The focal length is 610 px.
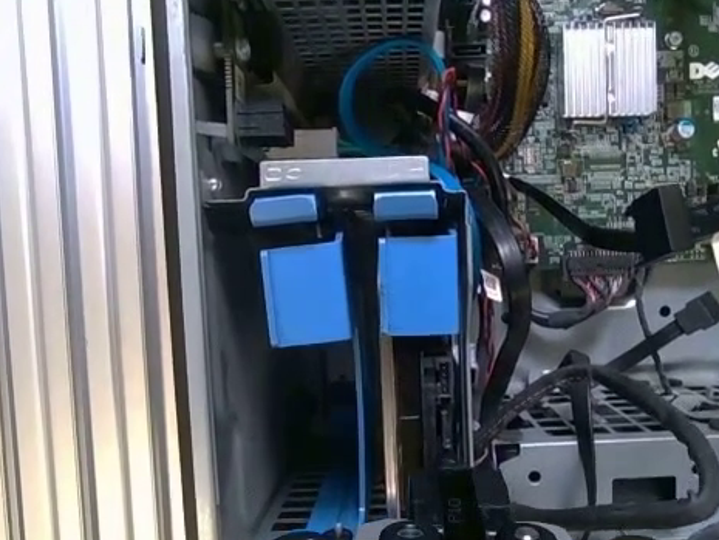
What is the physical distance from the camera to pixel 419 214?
0.16 m

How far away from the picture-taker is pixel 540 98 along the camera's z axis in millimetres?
227

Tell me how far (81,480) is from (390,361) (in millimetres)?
235

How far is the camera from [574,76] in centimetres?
28.1

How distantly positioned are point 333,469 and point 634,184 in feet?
0.63

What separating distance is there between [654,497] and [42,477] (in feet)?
0.97

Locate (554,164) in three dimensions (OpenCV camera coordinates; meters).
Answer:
(0.093, -0.050, 0.289)

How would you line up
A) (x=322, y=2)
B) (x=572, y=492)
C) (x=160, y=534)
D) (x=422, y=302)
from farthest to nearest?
(x=160, y=534) > (x=572, y=492) > (x=322, y=2) > (x=422, y=302)

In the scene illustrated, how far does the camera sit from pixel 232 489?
18.3 centimetres

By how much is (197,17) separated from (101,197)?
17.8 centimetres

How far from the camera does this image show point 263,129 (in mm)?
177

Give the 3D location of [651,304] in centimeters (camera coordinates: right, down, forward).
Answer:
(14.8, 1.7, 29.7)

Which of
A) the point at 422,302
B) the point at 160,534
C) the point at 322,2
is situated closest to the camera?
the point at 422,302

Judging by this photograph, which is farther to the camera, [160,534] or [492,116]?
[160,534]

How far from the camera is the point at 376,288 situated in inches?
6.64

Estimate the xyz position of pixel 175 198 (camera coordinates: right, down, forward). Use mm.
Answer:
(-44, -17, 151)

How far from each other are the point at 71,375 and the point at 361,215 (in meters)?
0.23

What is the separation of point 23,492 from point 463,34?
0.32 meters

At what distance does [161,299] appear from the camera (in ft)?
1.05

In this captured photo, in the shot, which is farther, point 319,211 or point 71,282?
point 71,282

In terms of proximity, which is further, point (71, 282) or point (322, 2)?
point (71, 282)

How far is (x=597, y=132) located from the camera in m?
0.29

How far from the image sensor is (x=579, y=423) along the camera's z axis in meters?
0.22
